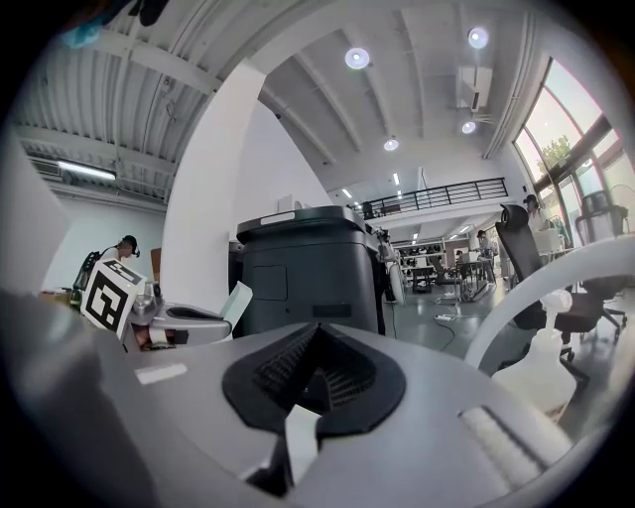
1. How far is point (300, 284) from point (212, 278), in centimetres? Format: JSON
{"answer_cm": 32.9}
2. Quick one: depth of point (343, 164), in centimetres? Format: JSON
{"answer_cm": 561.8}
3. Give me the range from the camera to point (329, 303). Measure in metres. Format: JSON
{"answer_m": 0.447}
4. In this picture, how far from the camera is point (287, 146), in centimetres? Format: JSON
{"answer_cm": 238.9}
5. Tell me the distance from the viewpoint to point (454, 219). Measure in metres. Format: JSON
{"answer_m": 4.079}
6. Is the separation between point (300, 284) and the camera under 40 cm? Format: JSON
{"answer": false}
